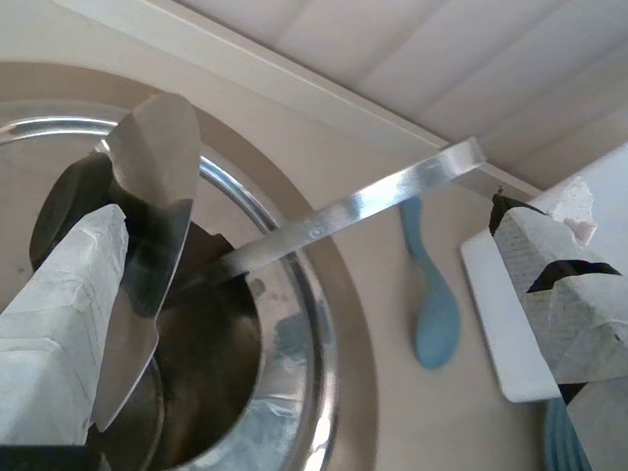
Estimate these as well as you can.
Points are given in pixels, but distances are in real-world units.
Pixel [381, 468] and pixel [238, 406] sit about 104 millimetres from each other.
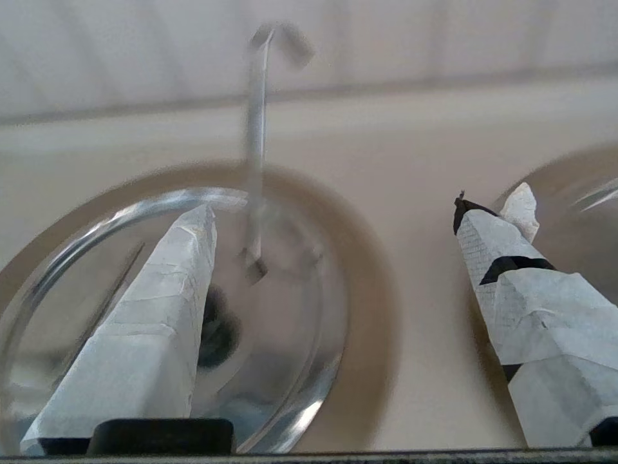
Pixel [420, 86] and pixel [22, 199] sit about 385 millimetres from each other.
